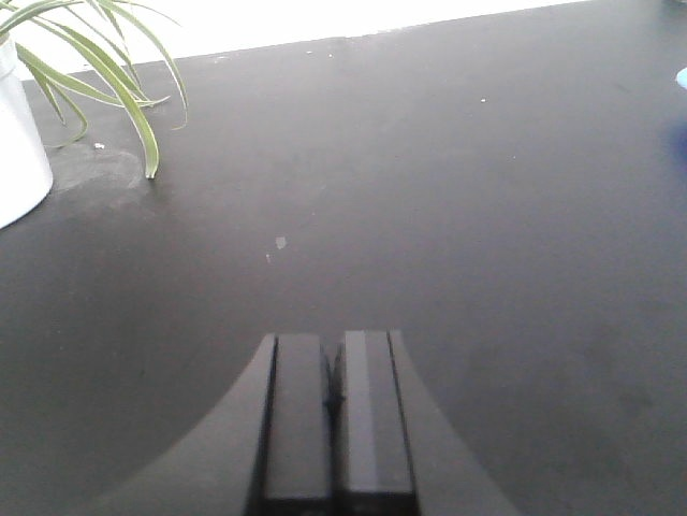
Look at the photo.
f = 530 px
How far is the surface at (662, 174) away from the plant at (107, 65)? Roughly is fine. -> about 19 inches
